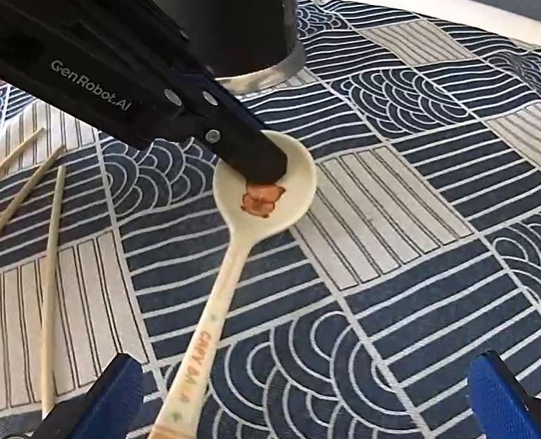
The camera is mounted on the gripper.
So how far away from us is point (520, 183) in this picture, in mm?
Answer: 206
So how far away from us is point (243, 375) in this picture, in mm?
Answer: 144
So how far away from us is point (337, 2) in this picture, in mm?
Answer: 386
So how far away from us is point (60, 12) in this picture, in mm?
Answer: 93
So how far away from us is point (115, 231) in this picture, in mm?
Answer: 193
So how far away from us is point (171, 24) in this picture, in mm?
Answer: 179
